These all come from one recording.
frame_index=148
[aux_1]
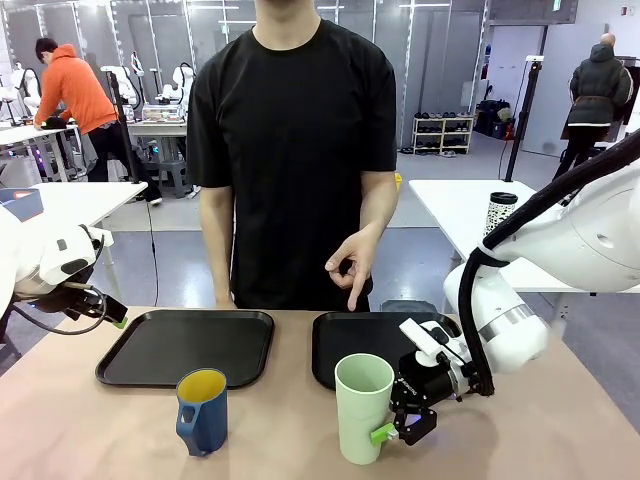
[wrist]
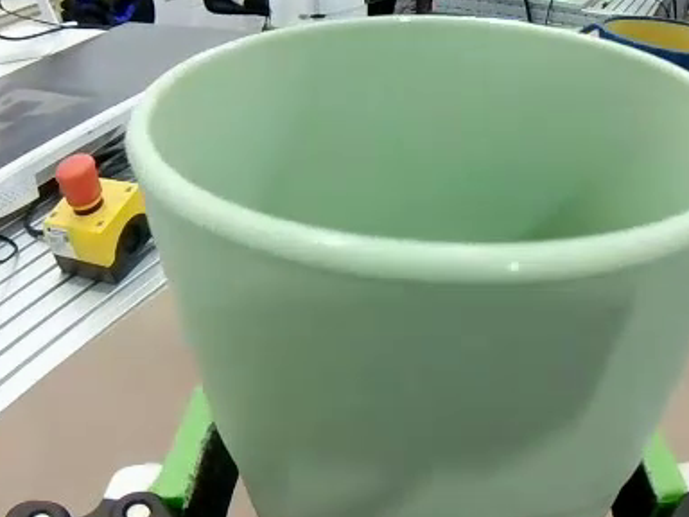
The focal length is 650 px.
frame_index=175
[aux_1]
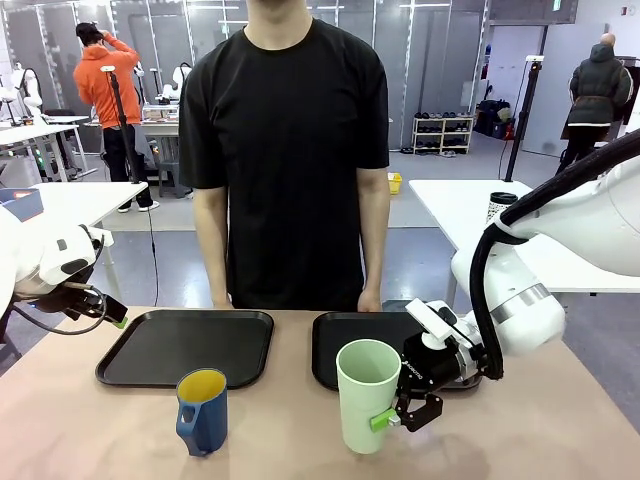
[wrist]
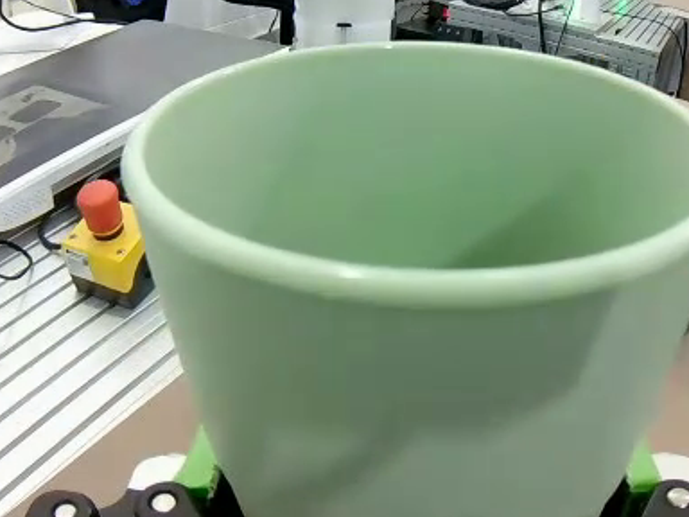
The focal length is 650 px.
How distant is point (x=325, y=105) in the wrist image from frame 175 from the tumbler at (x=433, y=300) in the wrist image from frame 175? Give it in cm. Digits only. 7.0
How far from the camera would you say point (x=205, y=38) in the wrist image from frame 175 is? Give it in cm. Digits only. 103.3
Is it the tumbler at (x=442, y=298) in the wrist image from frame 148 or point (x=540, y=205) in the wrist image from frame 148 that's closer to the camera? tumbler at (x=442, y=298) in the wrist image from frame 148
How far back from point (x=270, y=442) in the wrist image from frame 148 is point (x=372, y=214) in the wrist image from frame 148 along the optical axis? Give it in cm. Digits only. 5.2
